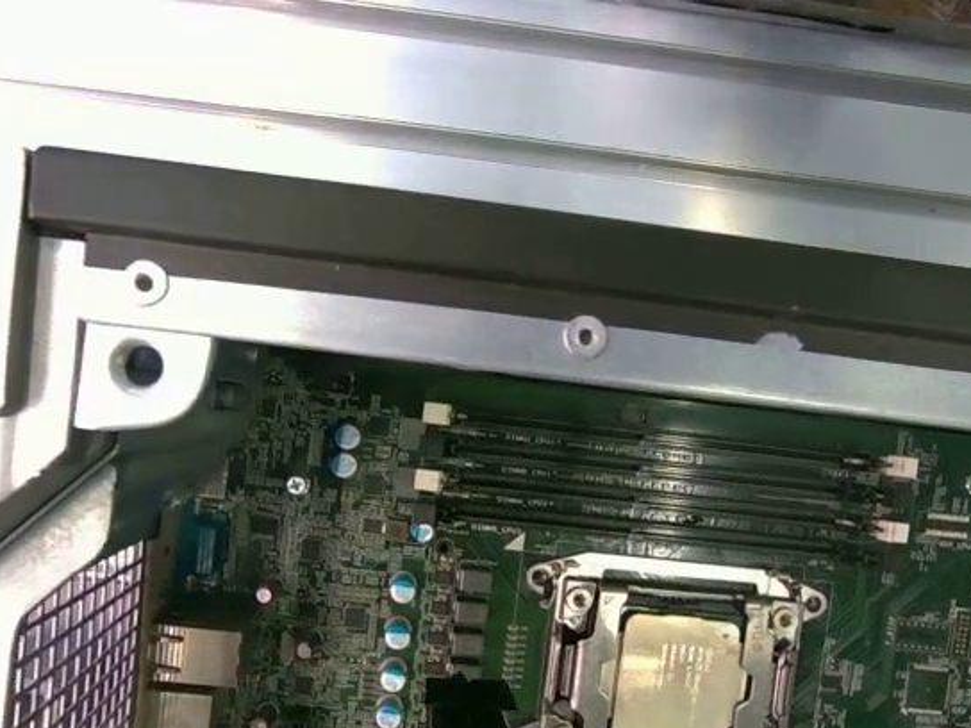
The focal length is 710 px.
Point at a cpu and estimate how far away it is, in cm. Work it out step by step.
Position in the image: (679, 677)
Edge pixels: (612, 676), (742, 686)
Size in the image = √((742 - 612)² + (686 - 676)²) = 130 px
Real size ≈ 4.4 cm
Depth = focal length × real size / size in the image = 710 × 4.4 / 130 = 24.0 cm
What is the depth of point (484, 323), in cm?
8.1
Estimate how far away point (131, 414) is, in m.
0.08
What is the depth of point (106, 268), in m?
0.08
